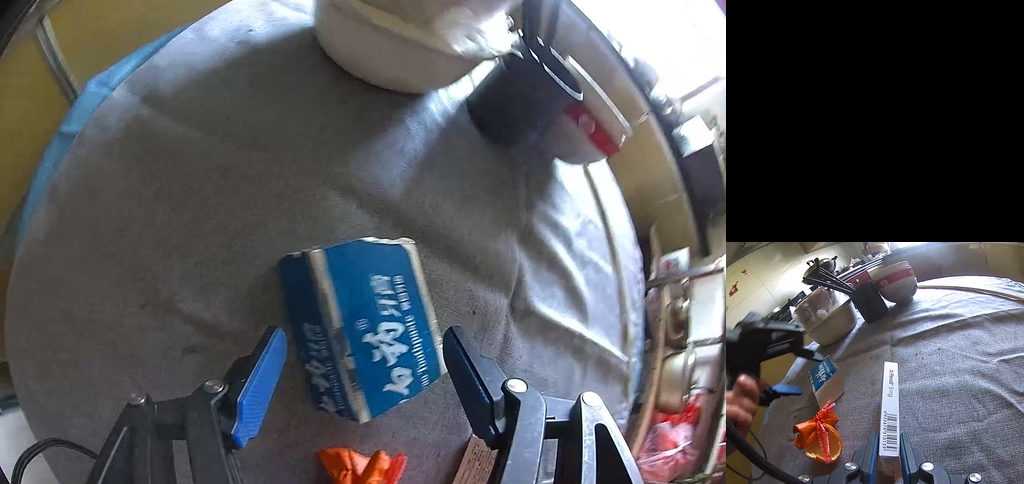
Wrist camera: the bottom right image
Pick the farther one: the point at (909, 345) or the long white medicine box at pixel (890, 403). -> My answer is the point at (909, 345).
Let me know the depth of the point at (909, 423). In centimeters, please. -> I'd say 15.2 centimeters.
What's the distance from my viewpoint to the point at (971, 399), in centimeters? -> I'd estimate 13.5 centimeters.
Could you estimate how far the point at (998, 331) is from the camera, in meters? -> That's 0.181 meters.
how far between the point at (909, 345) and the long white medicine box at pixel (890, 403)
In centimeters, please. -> Straight line: 15.2 centimeters.
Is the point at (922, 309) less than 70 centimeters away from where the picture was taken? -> yep
